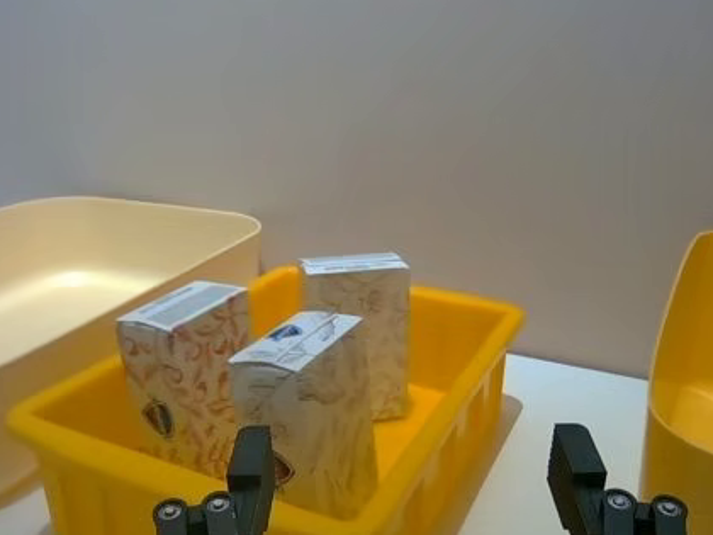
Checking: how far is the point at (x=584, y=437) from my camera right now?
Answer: About 0.156 m from the camera.
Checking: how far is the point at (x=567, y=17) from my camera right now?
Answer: About 0.439 m from the camera.
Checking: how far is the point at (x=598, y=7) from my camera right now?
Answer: About 0.430 m from the camera.
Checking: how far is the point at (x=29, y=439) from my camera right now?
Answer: About 0.278 m from the camera.
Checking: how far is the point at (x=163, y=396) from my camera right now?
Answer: About 0.315 m from the camera.
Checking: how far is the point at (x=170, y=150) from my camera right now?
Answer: About 0.608 m from the camera.
